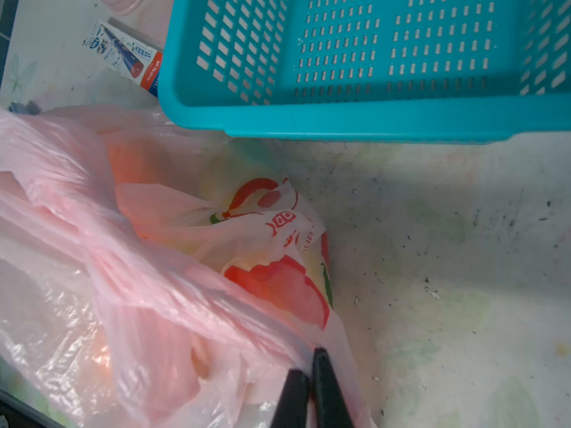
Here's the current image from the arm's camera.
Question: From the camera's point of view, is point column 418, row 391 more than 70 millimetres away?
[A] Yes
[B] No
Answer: [A] Yes

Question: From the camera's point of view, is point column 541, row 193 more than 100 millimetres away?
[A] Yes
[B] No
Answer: [A] Yes

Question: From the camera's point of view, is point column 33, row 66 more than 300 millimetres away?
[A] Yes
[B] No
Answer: [A] Yes

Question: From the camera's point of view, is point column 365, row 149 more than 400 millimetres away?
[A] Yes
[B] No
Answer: [B] No

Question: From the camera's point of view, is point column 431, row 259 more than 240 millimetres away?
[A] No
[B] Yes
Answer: [A] No

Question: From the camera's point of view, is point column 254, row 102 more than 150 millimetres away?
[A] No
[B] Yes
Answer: [B] Yes

